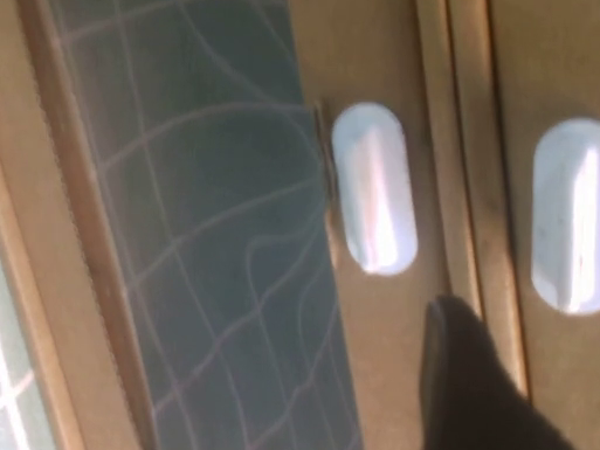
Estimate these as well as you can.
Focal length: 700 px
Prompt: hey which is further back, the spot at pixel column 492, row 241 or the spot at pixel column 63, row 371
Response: The spot at pixel column 63, row 371.

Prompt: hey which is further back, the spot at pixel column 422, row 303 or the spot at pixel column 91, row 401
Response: The spot at pixel column 91, row 401.

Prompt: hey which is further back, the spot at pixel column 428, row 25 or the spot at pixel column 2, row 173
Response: The spot at pixel column 2, row 173.

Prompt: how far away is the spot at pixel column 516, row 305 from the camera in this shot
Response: 15 cm.

